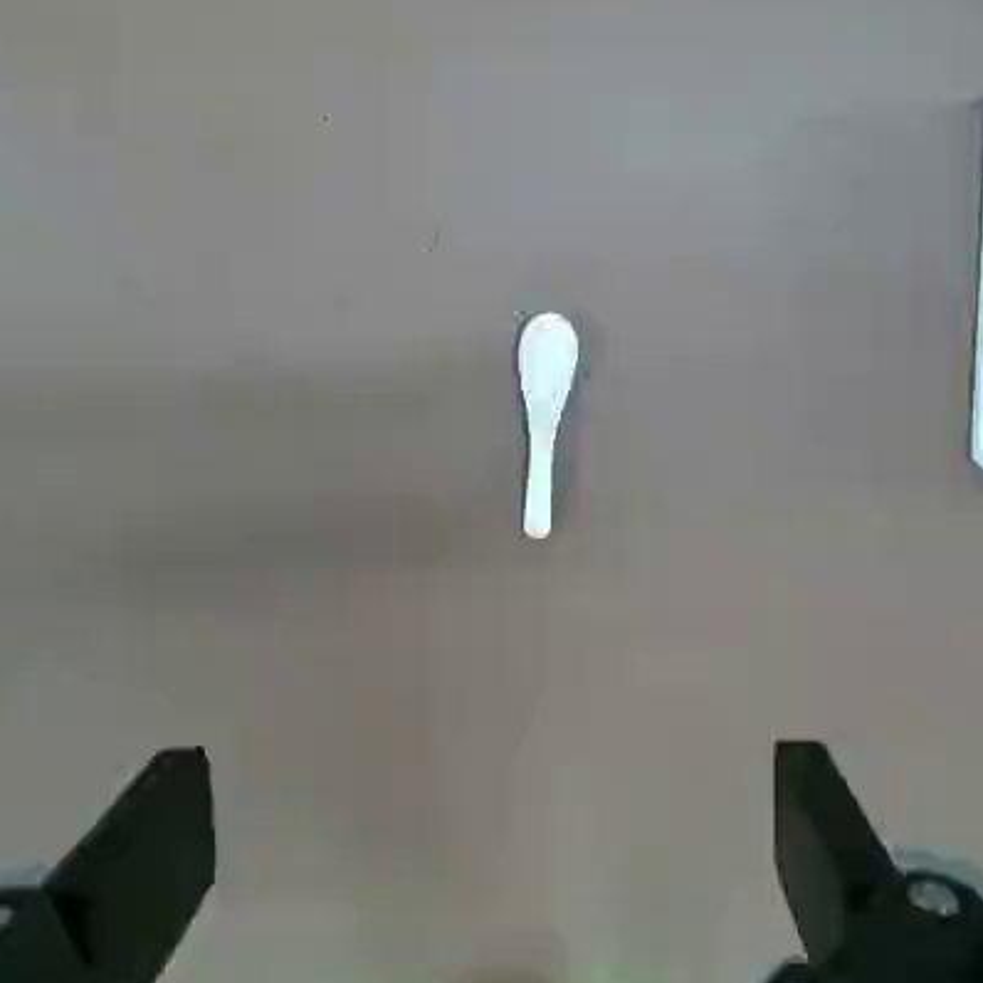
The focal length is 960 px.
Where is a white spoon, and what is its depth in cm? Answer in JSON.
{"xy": [547, 347], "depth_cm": 59.2}
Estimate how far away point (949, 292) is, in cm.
60.8
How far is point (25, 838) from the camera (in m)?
0.669
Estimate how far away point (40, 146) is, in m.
0.580
